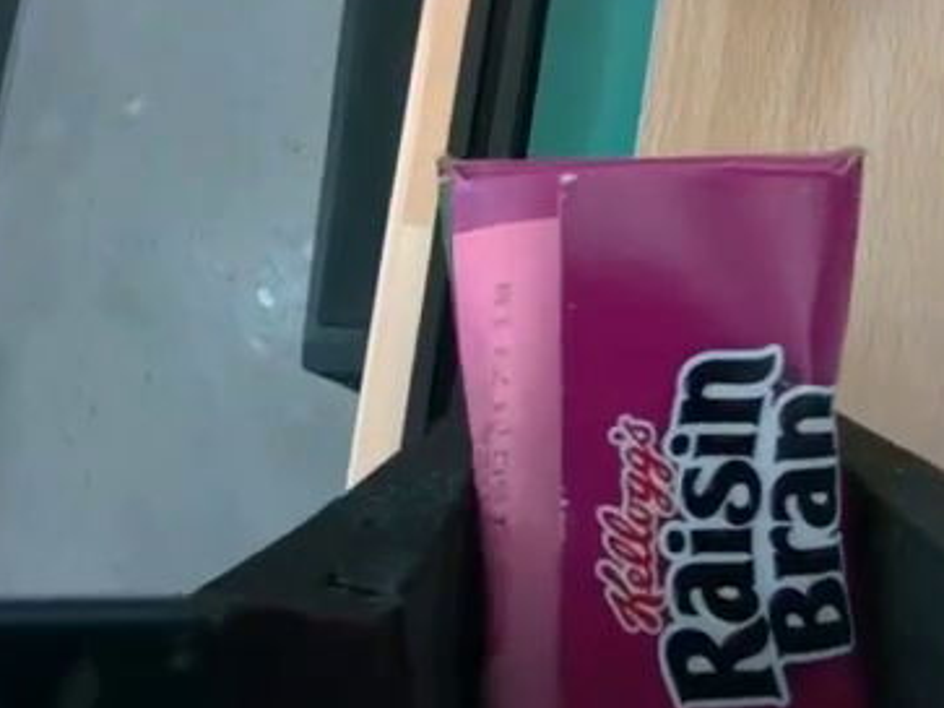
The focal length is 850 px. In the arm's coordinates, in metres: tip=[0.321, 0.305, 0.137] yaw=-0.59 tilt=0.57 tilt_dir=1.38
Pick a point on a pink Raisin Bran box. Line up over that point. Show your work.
Pink Raisin Bran box: pixel (651, 272)
Where the gripper would land: (641, 425)
Offset right in the image: about 0.008 m
Offset up in the image: about 0.014 m
Image right, in the arm's axes = (cos(yaw), sin(yaw)) = (cos(-0.59), sin(-0.59)) = (0.831, -0.556)
Image up, in the arm's axes = (-sin(yaw), cos(yaw)) = (0.556, 0.831)
Move = offset right * image right + offset up * image up = 0.008 * (0.831, -0.556) + 0.014 * (0.556, 0.831) = (0.014, 0.007) m
Target = tip + move = (0.321, 0.305) + (0.014, 0.007) = (0.335, 0.312) m
Length of the move = sqrt(0.014^2 + 0.007^2) = 0.016 m
Lined up before moving (within 0.02 m)? 0.016 < 0.02, so yes
